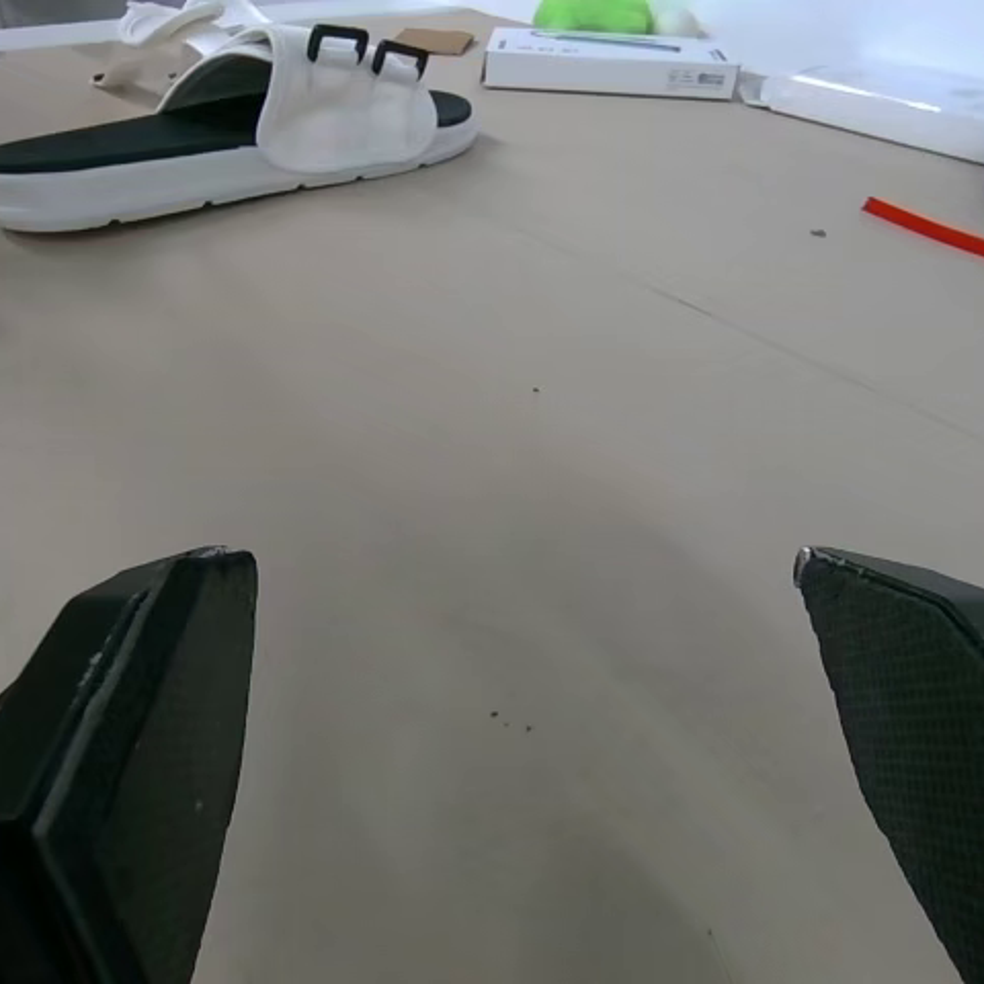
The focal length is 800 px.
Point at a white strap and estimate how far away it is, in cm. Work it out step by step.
Pixel: (333, 113)
Edges: (285, 166), (316, 52)
Size in pixels = √((316 − 285)² + (166 − 52)²) = 118 px
Physical size ≈ 5.1 cm
Distance = focal length × physical size ÷ size in pixels = 800 × 5.1 ÷ 118 = 34.6 cm
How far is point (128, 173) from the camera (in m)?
0.33
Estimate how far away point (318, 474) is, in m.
0.21
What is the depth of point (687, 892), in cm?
12.3
